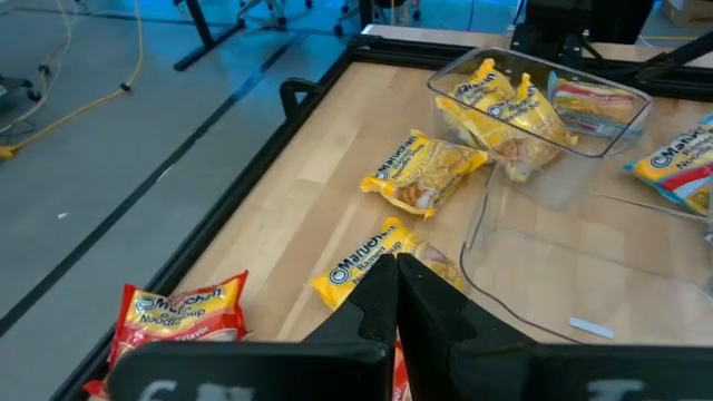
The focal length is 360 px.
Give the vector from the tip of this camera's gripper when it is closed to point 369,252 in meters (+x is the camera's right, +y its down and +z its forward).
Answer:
(0.000, 0.034, 0.293)

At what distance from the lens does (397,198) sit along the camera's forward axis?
457mm

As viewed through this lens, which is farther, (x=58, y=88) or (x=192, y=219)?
(x=58, y=88)

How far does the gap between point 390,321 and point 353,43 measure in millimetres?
793

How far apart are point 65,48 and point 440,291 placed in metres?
4.389

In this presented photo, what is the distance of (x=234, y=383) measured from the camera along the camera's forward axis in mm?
36

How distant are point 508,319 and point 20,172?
2.781 m

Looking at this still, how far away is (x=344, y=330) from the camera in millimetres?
61

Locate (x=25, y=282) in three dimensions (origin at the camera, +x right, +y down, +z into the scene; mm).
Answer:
(-1481, 344, 1580)

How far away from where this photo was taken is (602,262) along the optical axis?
1.323ft

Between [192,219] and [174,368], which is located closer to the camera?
[174,368]

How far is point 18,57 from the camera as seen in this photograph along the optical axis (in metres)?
3.155

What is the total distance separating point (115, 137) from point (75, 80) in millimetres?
1041

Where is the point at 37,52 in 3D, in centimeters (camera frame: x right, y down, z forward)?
(-289.1, -136.1, 320.6)

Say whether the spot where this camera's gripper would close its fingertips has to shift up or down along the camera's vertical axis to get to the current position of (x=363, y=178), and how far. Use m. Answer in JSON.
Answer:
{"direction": "up", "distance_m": 0.056}

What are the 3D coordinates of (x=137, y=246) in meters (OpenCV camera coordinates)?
(-1.032, 0.195, 1.663)

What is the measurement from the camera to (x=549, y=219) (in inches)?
17.63

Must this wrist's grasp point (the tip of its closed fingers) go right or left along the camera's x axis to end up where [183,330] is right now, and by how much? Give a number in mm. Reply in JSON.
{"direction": "left", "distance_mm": 177}

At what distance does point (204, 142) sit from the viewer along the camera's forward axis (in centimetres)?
215.3

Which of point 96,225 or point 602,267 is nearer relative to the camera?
point 602,267

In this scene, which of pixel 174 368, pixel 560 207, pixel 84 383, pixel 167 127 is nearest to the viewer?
pixel 174 368

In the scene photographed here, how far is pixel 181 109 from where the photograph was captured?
94.93 inches

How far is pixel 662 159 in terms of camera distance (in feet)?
1.463

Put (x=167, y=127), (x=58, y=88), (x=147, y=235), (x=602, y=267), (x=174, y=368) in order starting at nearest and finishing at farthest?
(x=174, y=368)
(x=602, y=267)
(x=147, y=235)
(x=167, y=127)
(x=58, y=88)

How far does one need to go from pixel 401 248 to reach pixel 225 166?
179.1 centimetres

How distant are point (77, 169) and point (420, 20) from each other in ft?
8.775

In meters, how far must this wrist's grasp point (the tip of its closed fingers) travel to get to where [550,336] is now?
0.324
